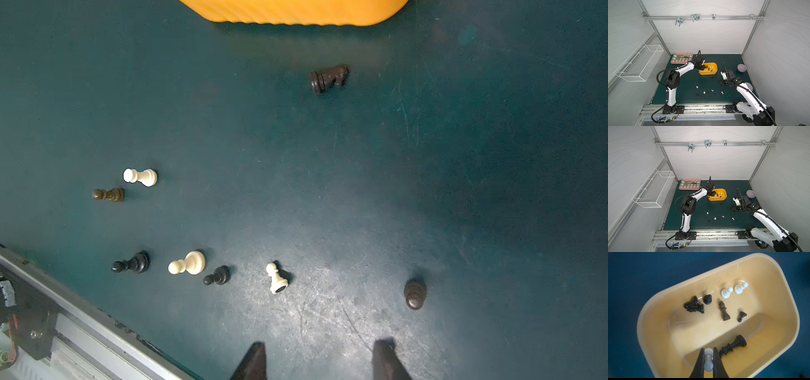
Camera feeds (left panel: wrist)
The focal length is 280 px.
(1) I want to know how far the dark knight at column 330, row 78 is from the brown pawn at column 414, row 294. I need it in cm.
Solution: 17.3 centimetres
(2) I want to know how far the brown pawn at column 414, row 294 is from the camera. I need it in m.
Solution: 0.190 metres
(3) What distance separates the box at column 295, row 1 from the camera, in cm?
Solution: 21.2 centimetres
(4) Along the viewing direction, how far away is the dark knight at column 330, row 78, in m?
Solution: 0.240 metres
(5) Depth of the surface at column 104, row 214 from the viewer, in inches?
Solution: 13.5 inches
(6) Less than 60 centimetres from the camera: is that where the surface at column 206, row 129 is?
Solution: Yes
